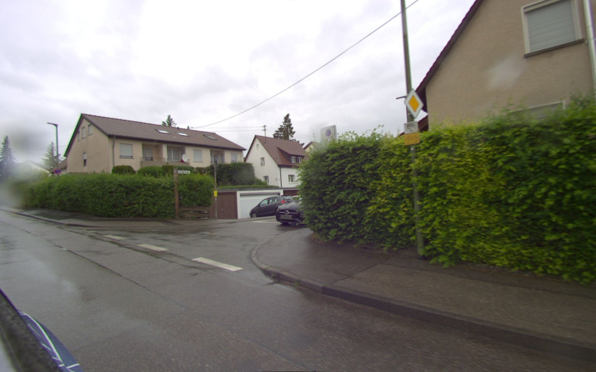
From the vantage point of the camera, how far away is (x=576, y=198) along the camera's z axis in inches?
165

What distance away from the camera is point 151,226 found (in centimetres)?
1412

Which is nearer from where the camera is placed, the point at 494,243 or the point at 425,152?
the point at 494,243

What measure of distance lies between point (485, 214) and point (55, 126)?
27.0 metres

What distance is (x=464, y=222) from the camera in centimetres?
520

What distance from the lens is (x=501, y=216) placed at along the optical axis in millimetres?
4842

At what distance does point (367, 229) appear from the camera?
6.59m

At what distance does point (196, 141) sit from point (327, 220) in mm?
31591

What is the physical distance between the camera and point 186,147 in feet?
108

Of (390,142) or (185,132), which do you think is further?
(185,132)

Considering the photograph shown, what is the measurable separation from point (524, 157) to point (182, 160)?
3133 cm

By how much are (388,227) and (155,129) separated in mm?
35546

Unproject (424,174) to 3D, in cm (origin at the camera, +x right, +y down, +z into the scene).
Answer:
(242, -19, 574)

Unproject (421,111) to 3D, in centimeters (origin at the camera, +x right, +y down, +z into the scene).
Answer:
(238, -133, 576)

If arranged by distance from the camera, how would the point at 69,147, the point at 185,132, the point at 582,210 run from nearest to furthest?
the point at 582,210 → the point at 69,147 → the point at 185,132

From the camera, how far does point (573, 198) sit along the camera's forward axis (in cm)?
424

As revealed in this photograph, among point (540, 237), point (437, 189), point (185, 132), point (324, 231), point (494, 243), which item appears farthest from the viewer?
point (185, 132)

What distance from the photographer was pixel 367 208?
6.51 meters

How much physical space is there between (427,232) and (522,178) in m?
1.67

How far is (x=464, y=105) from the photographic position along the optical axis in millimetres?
8941

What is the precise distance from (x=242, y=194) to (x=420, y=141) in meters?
19.8

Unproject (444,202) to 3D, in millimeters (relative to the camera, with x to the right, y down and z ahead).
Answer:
(2629, 299, 5382)

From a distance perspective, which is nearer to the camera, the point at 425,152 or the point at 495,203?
the point at 495,203
